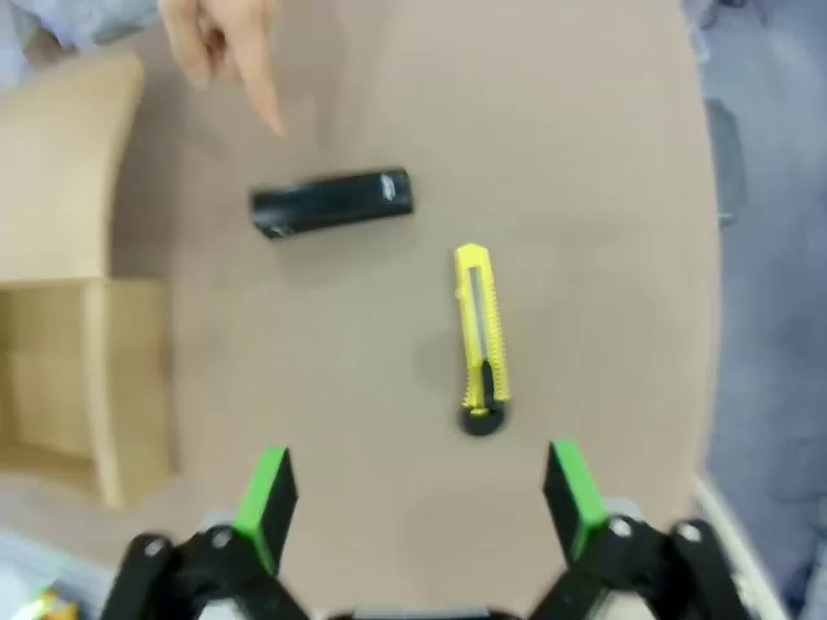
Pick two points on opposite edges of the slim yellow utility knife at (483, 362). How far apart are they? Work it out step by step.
Real size ≈ 14.6 cm
Endpoints: (479, 245), (486, 434)
Apparent size = √((486 - 479)² + (434 - 245)²) = 189 px
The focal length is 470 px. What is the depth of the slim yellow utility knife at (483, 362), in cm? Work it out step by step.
Depth = focal length · real size / apparent size = 470 · 14.6 / 189 = 36.3 cm
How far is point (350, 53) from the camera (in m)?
0.353
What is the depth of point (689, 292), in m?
0.351
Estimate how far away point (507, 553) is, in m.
0.367
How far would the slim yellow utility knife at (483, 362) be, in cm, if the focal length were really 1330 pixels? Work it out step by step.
Depth = focal length · real size / apparent size = 1330 · 14.6 / 189 = 102.7 cm
